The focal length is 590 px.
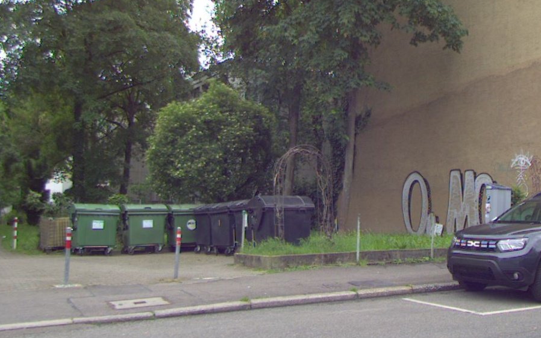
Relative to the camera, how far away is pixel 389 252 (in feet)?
40.9

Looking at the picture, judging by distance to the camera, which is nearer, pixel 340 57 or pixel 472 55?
pixel 340 57

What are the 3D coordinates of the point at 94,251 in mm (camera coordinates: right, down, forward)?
(-5012, 2291, 17365)

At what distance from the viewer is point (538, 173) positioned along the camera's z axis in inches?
595

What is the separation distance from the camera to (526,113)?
1556cm

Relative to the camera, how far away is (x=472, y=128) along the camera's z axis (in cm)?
1725

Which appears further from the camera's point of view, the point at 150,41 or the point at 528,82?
the point at 150,41

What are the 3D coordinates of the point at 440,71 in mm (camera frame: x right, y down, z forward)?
(5404, -2974, 18584)

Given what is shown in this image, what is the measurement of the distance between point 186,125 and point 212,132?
6.76ft

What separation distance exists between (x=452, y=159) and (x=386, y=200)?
3.42m

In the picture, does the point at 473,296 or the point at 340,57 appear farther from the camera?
the point at 340,57

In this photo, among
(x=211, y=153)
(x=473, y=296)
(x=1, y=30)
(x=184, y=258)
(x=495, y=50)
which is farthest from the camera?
(x=1, y=30)

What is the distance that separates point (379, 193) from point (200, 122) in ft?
24.0

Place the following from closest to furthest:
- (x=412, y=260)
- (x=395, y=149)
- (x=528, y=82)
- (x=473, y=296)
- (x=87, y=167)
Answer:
1. (x=473, y=296)
2. (x=412, y=260)
3. (x=528, y=82)
4. (x=395, y=149)
5. (x=87, y=167)

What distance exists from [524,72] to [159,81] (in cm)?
2388

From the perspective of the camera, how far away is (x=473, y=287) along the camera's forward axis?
9742mm

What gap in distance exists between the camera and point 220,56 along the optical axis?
33289mm

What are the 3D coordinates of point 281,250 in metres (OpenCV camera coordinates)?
(0.23, 1.52, 11.48)

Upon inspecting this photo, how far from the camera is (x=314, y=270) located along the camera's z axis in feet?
35.5

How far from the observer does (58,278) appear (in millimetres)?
9965

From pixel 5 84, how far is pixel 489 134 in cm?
2176

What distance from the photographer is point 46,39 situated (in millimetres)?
28528

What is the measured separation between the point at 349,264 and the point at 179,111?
12952 millimetres
